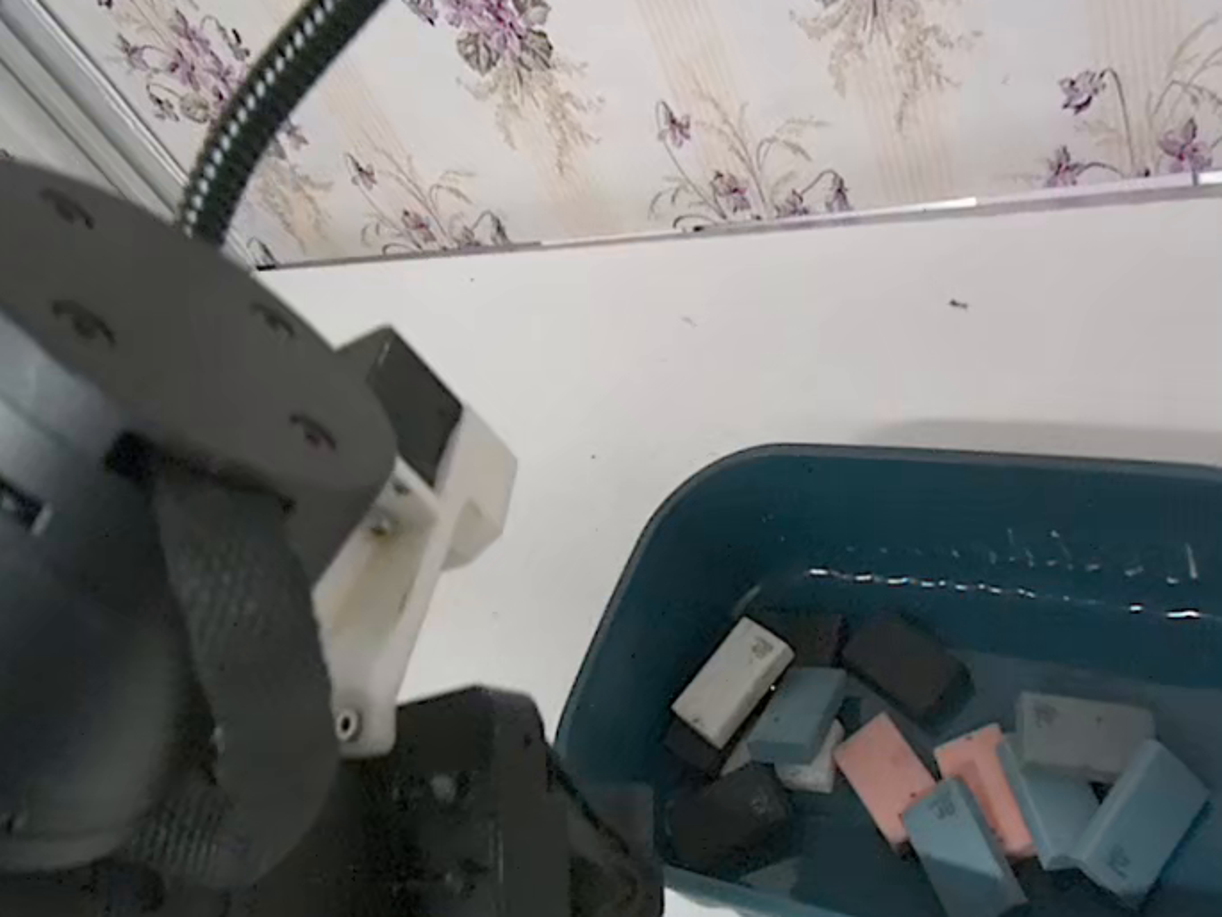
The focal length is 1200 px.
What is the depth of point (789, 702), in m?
0.450
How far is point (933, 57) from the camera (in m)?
0.575
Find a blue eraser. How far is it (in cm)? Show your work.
Pixel: (1149, 812)
Edges: (1098, 886), (1181, 763)
Apparent size = sqrt((1181 - 1098)**2 + (886 - 763)**2) = 148 px
True size ~ 4.5 cm
Distance from the camera = focal length * true size / apparent size = 1200 * 4.5 / 148 = 36.5 cm
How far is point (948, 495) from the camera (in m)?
0.436
